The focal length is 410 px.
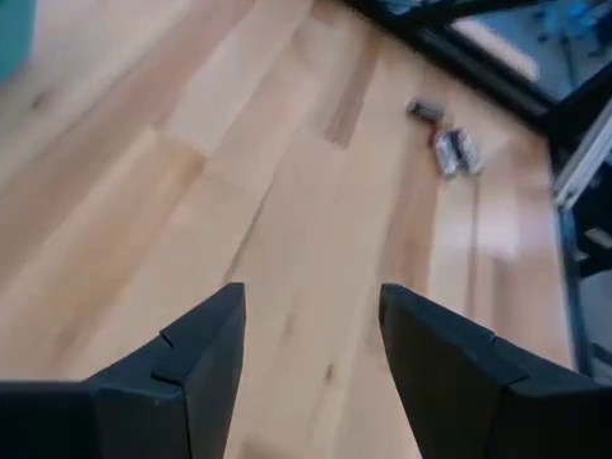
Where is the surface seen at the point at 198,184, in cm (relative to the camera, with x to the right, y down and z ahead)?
(-6.8, -2.8, 25.6)

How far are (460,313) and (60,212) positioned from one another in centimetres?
27.0

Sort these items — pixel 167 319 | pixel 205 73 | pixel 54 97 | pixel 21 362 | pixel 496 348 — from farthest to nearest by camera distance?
pixel 205 73
pixel 54 97
pixel 167 319
pixel 21 362
pixel 496 348

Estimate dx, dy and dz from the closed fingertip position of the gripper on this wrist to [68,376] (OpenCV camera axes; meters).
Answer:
(-0.108, 0.045, 0.064)

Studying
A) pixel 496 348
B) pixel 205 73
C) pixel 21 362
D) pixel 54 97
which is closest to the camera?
pixel 496 348

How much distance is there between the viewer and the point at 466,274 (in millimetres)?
331

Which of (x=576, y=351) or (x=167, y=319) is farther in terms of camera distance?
(x=576, y=351)

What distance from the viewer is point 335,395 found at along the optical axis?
23.0 centimetres

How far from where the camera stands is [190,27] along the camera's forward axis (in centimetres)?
32.6

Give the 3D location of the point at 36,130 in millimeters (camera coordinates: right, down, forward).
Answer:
(-153, -56, 222)

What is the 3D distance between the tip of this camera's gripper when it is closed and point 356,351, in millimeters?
152

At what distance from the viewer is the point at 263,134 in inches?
11.96

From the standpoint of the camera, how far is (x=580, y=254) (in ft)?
2.069

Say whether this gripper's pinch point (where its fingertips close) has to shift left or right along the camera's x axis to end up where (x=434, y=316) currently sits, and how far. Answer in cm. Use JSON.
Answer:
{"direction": "right", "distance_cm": 2.3}

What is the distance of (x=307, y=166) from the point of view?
1.014ft

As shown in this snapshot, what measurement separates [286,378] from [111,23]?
272mm

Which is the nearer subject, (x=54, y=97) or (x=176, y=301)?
(x=176, y=301)

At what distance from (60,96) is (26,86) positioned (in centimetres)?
1.9

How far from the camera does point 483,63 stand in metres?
0.502

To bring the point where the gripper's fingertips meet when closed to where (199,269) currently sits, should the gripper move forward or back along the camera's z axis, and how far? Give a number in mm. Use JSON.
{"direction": "forward", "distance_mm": 119}

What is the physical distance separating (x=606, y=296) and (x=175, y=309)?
243.2 cm

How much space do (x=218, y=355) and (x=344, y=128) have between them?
301mm

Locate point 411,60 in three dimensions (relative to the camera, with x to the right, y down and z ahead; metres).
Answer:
(0.115, -0.187, 0.466)

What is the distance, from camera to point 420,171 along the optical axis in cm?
37.1

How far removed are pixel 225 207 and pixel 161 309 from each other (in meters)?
0.077

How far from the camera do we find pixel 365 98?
388 mm

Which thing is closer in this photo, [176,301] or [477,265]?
[176,301]
